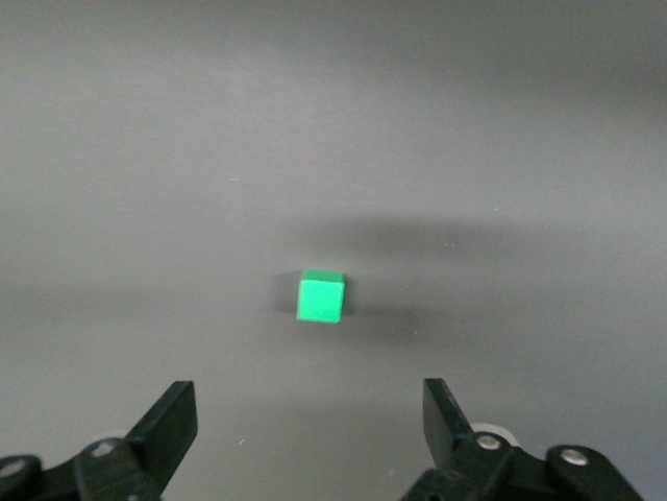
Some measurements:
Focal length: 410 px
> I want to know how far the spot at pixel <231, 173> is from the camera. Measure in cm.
About 34.6 centimetres.
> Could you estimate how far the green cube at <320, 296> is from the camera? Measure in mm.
The depth is 342 millimetres.
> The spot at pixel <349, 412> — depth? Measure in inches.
15.7 inches or so.
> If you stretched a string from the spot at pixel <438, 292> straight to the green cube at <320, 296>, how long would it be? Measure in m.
0.112 metres
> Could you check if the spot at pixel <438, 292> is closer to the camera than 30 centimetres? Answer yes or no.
No.
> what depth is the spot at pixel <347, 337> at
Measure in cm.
Close to 38.2 centimetres.
